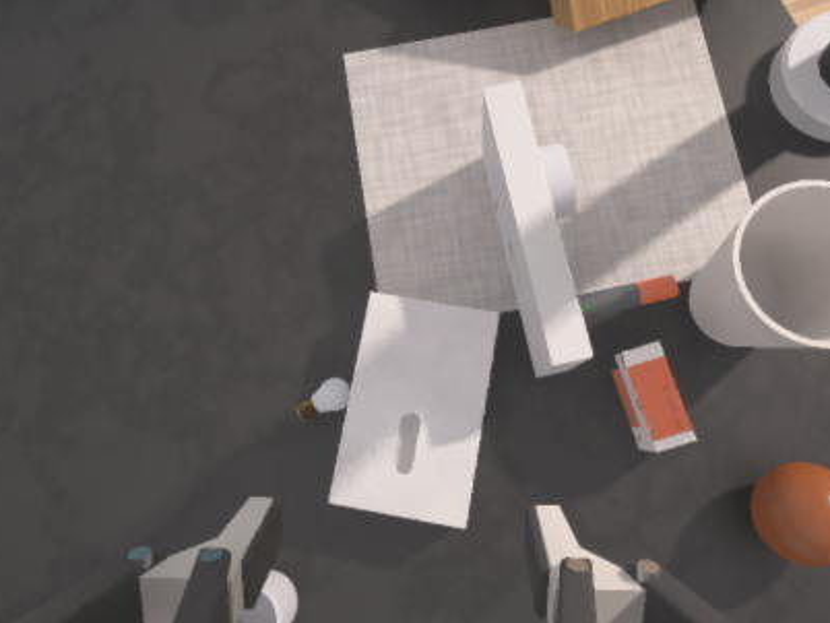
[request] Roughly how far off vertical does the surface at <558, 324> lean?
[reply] 90°
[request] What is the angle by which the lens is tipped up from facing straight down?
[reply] 12°
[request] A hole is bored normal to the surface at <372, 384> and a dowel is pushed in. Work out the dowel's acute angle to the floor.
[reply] 90°
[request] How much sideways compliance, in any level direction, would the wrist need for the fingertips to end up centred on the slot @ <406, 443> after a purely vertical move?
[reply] 1 inch
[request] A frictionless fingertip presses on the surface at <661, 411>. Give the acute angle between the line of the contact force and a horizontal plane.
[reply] 90°
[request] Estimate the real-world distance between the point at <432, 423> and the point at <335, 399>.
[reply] 3 inches
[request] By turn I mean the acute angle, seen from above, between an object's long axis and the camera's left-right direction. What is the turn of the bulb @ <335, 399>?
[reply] 27°
